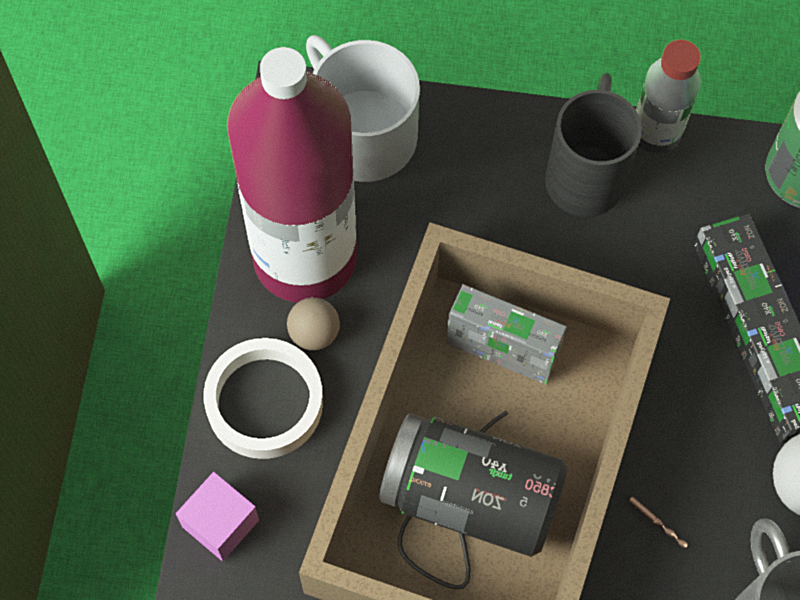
Prompt: Who's farther from the camera here, the bottle located at (669, 96) or the spot at pixel (642, 78)?
Response: I think the spot at pixel (642, 78).

Prompt: distance between the block located at (218, 516) and the ball located at (313, 323)? I need it in feet.
Response: About 0.6 ft apart.

Prompt: What is the depth value of the block located at (218, 516)? I need it in feet.
Response: Maybe 3.9 ft.

Prompt: Distance from the bottle located at (669, 96) to the spot at pixel (322, 408)? I need it in feet.
Response: Close to 1.3 ft.

Prompt: Tell me the distance between the camera and the spot at pixel (767, 375). I need it in feet.
Response: Approximately 4.1 ft.

